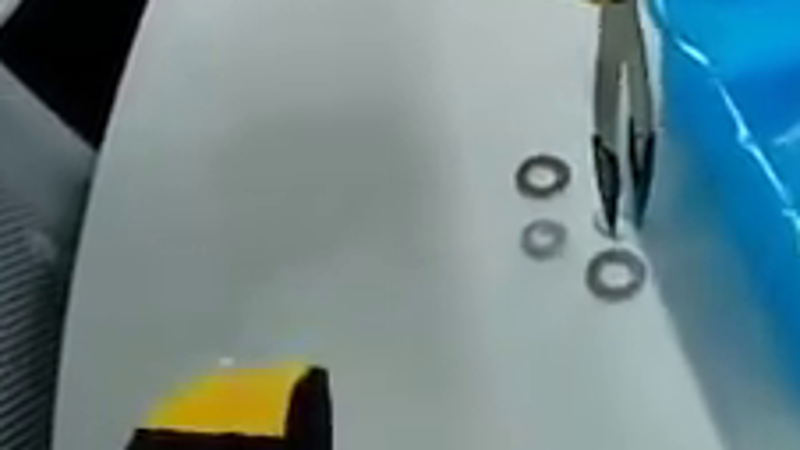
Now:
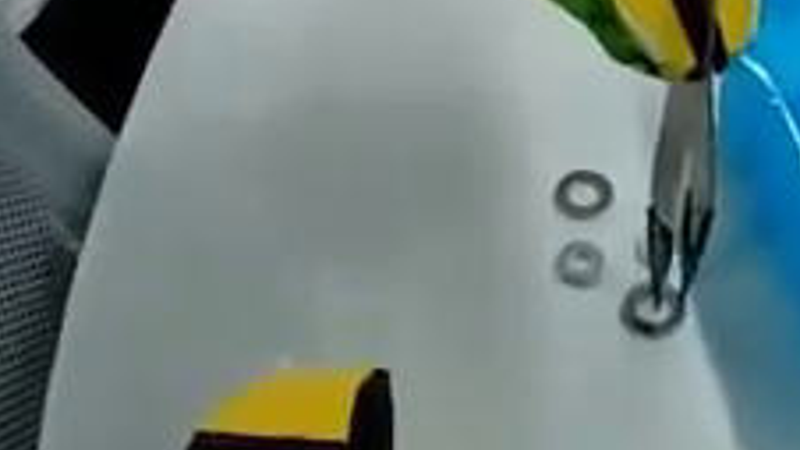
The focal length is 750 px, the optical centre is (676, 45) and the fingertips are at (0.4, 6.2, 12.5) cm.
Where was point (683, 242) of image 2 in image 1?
[630, 167]
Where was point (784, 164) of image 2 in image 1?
[722, 133]
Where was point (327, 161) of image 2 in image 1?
[295, 165]
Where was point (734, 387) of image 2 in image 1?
[694, 344]
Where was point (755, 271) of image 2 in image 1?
[703, 230]
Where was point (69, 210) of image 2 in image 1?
[54, 227]
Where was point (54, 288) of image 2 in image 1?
[46, 304]
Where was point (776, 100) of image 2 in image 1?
[714, 81]
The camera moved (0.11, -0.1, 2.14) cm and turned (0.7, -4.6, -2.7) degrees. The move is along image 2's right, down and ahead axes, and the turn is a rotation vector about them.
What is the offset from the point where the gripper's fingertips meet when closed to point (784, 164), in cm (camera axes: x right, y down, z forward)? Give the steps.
Match in image 1: (722, 133)
Lens distortion: too large to triangulate
Depth ≈ 20.3 cm
Right of the camera = (x - centre x) · depth / focal length = (784 - 676) · 20.3 / 750 = 2.9 cm
Down from the camera = (y - centre y) · depth / focal length = (164 - 45) · 20.3 / 750 = 3.2 cm
From the fingertips = (right, down, depth) - fingertips = (2.9, 3.2, 20.3) - (0.4, 6.2, 12.5) = (2.5, -3.0, 7.8) cm
Would the fingertips close on that exact spot? no
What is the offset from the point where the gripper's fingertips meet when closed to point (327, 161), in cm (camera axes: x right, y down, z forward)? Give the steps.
Match in image 1: (295, 165)
Lens distortion: too large to triangulate
Depth ≈ 24.8 cm
Right of the camera ≈ -12.6 cm
Down from the camera ≈ 4.2 cm
From the fingertips = (right, down, depth) - fingertips = (-12.6, 4.2, 24.8) - (0.4, 6.2, 12.5) = (-13.0, -2.0, 12.3) cm
Would the fingertips close on that exact spot? no
